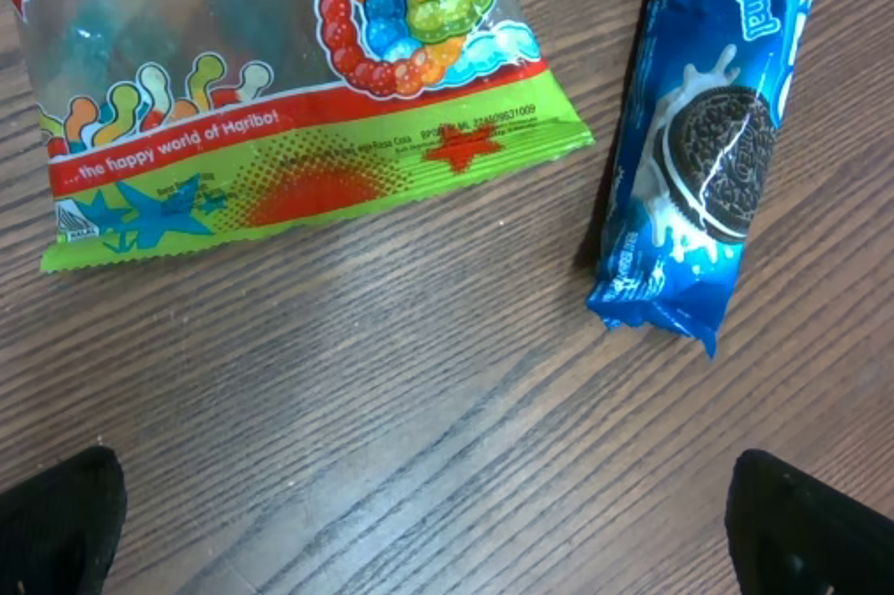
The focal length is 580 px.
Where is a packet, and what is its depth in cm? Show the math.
Pixel: (727, 9)
Edge pixels: (622, 120), (769, 158)
Size in the image = sqrt((769 - 622)^2 + (158 - 120)^2) = 152 px
True size: about 4.8 cm
Distance = focal length * true size / size in the image = 580 * 4.8 / 152 = 18.3 cm
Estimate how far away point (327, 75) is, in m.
0.13
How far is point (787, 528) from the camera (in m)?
0.07
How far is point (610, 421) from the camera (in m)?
0.22
